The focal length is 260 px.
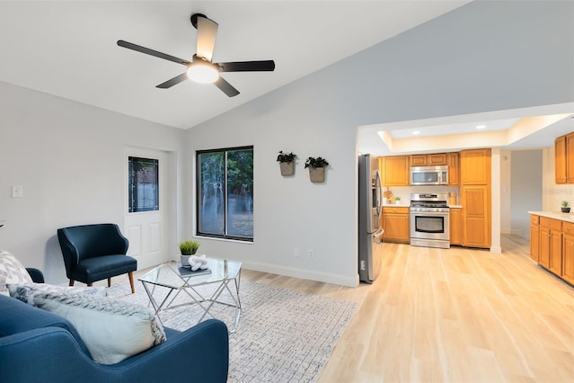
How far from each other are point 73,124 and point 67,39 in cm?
131

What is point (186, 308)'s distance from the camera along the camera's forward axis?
285 cm

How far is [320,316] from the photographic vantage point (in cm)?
272

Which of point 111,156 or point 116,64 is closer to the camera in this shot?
point 116,64

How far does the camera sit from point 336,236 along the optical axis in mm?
3630

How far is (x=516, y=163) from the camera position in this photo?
736 centimetres

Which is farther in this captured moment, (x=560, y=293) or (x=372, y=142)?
(x=372, y=142)

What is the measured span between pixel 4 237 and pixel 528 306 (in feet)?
18.8

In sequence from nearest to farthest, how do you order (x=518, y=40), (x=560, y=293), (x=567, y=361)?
1. (x=567, y=361)
2. (x=518, y=40)
3. (x=560, y=293)

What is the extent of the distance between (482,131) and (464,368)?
195 inches

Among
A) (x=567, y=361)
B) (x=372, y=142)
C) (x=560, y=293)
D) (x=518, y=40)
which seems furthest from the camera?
(x=372, y=142)

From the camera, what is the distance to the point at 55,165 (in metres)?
3.17

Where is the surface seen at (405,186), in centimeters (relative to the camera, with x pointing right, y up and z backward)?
(305, 13, -671)

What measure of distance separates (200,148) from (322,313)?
11.6 feet

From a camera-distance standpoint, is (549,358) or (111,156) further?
(111,156)

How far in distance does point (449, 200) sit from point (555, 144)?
86.1 inches

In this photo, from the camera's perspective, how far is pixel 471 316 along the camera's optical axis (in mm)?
2693

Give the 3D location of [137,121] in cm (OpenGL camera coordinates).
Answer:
(-232, 109, -407)

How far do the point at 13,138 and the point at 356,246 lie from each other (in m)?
4.17

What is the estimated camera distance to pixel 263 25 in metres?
2.69

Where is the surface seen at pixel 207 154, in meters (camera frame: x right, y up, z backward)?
(-1.51, 0.70, -4.93)

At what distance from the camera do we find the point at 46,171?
309 cm

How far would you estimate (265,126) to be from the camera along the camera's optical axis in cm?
418
